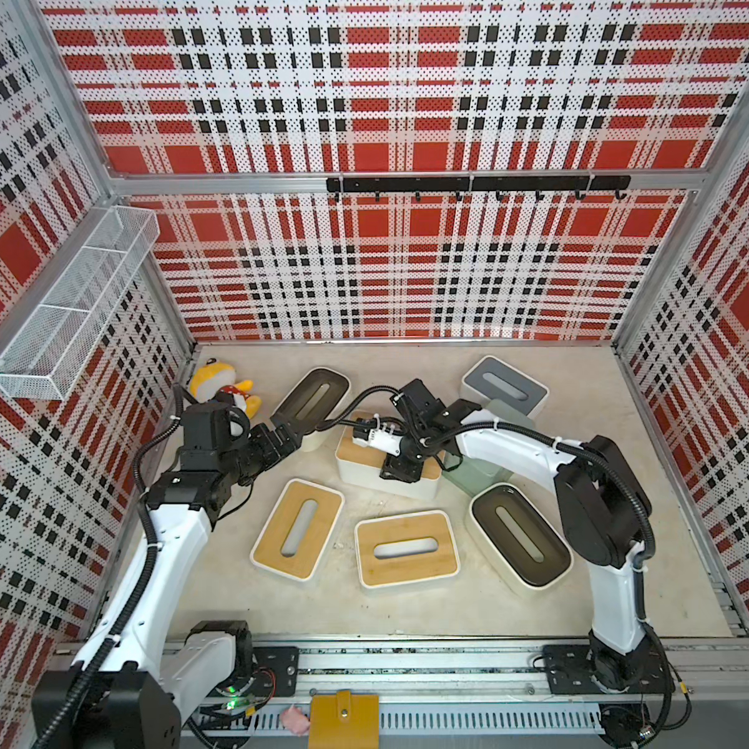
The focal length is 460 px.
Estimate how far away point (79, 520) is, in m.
0.84
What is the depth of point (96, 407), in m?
0.90
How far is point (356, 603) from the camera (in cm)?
82.0
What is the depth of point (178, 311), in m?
1.18
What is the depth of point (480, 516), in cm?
85.3
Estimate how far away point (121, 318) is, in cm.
98.0
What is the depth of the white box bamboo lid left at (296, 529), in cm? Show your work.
True size ≈ 17.6 cm
Edge pixels: (280, 575), (313, 483)
Apparent size = √((313 - 280)² + (575 - 483)²) = 98 px
Depth = focal length × true size / apparent size = 460 × 17.6 / 98 = 82.6 cm
